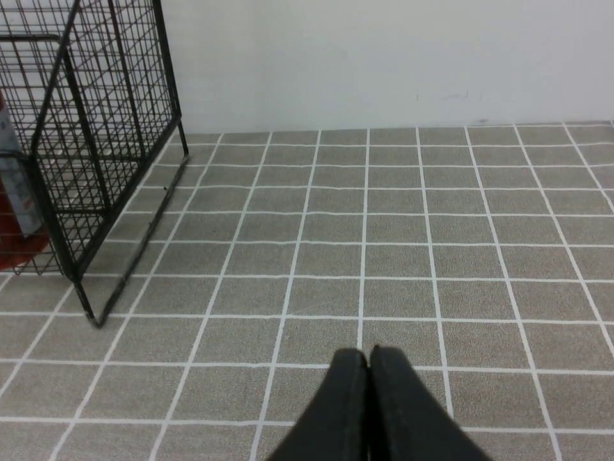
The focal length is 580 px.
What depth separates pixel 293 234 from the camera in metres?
0.43

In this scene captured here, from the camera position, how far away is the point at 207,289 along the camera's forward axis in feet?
1.27

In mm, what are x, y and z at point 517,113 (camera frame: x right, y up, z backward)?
(210, 117, -570)

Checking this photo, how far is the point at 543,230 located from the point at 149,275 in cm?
28.4

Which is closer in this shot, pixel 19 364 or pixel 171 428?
pixel 171 428

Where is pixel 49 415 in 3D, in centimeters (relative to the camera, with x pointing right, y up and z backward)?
(-13.2, -9.6, -30.9)

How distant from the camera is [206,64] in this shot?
55.8 cm

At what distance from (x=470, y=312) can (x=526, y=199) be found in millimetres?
149

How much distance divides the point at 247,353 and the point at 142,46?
11.92 inches

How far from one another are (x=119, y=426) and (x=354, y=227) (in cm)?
21.3

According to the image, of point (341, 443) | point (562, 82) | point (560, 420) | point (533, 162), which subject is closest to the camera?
point (341, 443)

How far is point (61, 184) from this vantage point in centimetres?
51.3

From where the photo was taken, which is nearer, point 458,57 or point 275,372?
point 275,372

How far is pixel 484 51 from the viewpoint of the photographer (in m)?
0.54

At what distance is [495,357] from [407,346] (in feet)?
0.16

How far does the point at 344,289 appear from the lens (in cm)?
37.7

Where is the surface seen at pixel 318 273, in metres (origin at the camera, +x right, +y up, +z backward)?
(0.008, -0.029, -0.393)

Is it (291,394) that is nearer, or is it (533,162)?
(291,394)

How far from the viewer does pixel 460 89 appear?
0.56 metres

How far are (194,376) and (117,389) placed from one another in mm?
40

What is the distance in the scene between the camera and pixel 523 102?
0.56 m

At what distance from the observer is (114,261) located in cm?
41.8

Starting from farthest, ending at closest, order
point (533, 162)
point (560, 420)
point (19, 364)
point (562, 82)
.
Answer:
point (562, 82) > point (533, 162) > point (19, 364) > point (560, 420)
